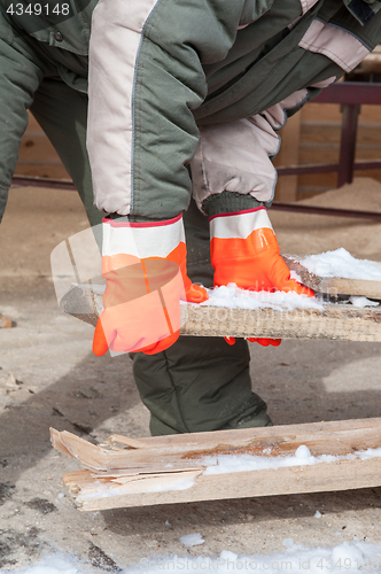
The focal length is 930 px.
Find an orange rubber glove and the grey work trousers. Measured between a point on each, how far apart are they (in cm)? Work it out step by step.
Orange rubber glove: pixel (144, 286), depth ≈ 142.4 cm
Grey work trousers: pixel (189, 361), depth ≈ 178.9 cm
Difference in the image plane ≈ 15.9 cm
Depth difference = 178.9 - 142.4 = 36.5 cm
Distance = √(difference in the image plane² + depth difference²) = √(15.9² + 36.5²) = 39.8 cm
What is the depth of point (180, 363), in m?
1.784
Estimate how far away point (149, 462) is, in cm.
159.3
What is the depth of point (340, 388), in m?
2.180
